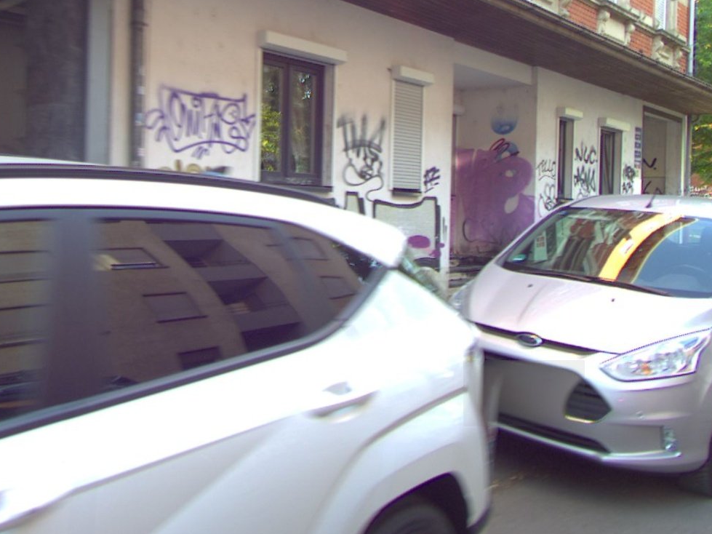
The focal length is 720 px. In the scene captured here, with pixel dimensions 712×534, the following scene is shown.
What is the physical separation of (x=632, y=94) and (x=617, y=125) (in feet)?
2.79

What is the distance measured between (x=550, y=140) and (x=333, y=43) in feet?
17.7

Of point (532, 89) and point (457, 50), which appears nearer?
point (457, 50)

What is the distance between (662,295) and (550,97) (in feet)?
25.3

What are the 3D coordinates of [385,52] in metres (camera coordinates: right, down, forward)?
(0.33, -2.36, 8.26)

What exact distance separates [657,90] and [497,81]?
4.65 m

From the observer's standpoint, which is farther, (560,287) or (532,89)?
(532,89)

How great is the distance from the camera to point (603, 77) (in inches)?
512

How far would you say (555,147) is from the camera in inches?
470

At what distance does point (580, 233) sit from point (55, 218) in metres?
5.51

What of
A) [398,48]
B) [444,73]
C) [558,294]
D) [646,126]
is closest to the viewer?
[558,294]

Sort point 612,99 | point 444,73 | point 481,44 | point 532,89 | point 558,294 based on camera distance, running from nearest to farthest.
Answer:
point 558,294
point 444,73
point 481,44
point 532,89
point 612,99

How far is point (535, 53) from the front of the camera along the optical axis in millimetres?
10788

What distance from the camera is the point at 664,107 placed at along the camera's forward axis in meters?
15.9

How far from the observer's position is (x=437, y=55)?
9.11 m

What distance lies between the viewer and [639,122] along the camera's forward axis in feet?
48.7

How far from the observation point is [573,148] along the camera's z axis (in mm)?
12630

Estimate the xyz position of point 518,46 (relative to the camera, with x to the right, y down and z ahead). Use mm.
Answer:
(2196, -2945, 10322)

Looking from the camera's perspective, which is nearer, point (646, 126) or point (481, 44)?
point (481, 44)

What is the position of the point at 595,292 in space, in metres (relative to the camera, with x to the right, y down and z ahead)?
(1.39, 0.13, 4.66)

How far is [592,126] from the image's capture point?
13.1m

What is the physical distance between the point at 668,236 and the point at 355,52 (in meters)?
3.46

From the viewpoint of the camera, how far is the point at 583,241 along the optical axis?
6.47 m
